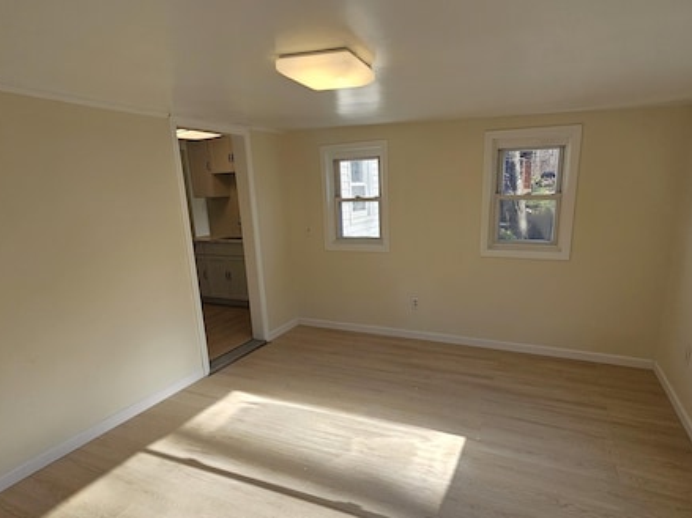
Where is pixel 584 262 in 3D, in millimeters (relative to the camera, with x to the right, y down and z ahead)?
(2013, 25, 3071)

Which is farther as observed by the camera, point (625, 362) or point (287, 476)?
point (625, 362)

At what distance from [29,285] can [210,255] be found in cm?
302

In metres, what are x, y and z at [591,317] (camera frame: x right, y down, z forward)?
(2.13, 0.50, 3.14)

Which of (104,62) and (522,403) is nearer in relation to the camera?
(104,62)

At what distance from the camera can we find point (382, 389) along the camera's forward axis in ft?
9.72

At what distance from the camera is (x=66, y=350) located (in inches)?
93.4

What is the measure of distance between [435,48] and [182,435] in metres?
2.66

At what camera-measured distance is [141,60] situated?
5.51ft

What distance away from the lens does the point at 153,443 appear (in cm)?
247

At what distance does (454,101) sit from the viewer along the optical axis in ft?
8.28

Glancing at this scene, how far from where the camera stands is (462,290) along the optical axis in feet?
11.7

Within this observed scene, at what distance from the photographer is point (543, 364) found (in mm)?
3207

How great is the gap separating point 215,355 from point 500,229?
2.95 meters

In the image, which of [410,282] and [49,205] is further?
[410,282]

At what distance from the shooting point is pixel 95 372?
2532mm

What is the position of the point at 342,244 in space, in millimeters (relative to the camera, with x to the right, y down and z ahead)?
(-18, -154, 4059)

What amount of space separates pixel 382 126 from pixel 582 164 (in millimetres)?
1749

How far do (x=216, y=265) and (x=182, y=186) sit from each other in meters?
2.37

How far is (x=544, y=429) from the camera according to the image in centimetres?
236

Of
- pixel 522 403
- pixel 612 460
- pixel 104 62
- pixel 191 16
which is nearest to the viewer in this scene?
pixel 191 16

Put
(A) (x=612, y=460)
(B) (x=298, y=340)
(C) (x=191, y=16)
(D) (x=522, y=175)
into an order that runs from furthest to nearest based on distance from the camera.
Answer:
1. (B) (x=298, y=340)
2. (D) (x=522, y=175)
3. (A) (x=612, y=460)
4. (C) (x=191, y=16)

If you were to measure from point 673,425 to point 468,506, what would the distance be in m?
1.56
